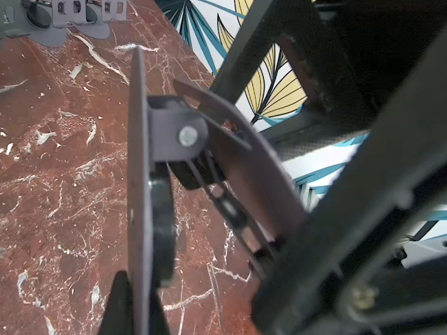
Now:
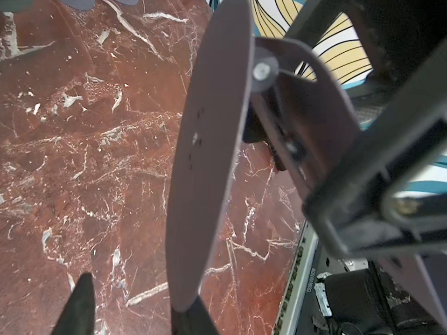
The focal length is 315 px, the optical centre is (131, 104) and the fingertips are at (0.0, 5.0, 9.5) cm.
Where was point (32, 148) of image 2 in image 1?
[5, 189]
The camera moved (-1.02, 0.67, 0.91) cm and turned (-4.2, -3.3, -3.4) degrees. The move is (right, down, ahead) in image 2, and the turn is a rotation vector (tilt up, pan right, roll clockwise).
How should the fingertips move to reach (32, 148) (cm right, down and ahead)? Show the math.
Match in image 1: (5, 189)
Lens distortion: small
Without the rotation = (5, 189) rotated by (4.2, 3.3, 3.4) degrees = (23, 156)
Shift in x = 23 - 32 = -9 px, too small to triangulate
Depth by eye ≈ 26.3 cm
Right of the camera ≈ -8.3 cm
Down from the camera ≈ 3.4 cm
Offset = (right, down, depth) - fingertips = (-8.3, 3.4, 26.3) - (0.0, 5.0, 9.5) = (-8.3, -1.6, 16.8) cm
Between the fingers? no
